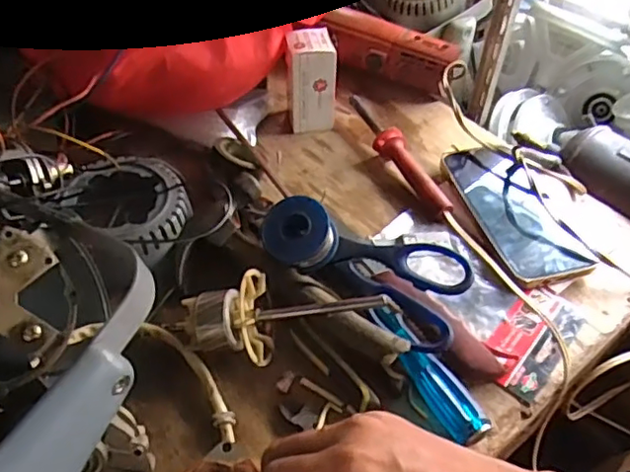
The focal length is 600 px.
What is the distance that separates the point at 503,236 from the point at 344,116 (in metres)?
0.23

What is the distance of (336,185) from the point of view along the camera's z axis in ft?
1.89

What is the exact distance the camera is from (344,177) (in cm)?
58.6

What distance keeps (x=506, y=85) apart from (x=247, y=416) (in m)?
0.63

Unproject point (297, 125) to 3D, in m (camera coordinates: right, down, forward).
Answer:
(-0.018, -0.113, 0.616)

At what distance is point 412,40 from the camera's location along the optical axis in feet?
2.13

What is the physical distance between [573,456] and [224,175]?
453 mm

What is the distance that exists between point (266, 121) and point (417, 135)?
0.524 feet

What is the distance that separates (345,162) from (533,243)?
197 millimetres

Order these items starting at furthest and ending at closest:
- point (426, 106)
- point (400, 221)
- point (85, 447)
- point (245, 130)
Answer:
point (426, 106) → point (245, 130) → point (400, 221) → point (85, 447)

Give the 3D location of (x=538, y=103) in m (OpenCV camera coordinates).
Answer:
(0.274, -0.163, 0.735)

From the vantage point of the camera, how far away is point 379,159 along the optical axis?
1.968 feet

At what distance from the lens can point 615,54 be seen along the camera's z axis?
759 millimetres

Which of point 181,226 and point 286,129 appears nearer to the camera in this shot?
point 181,226

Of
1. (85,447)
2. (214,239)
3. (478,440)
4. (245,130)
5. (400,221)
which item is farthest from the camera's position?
(245,130)

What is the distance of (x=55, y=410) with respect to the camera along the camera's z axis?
11.32 inches

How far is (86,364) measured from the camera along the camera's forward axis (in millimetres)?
298

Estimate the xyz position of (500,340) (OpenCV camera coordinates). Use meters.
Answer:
(0.144, 0.081, 0.465)

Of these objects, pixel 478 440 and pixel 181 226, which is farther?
pixel 181 226

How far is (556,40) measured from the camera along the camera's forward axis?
75.7 cm

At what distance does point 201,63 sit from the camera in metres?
0.52

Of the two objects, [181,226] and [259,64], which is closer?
[181,226]

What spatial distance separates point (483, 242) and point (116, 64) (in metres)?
0.34
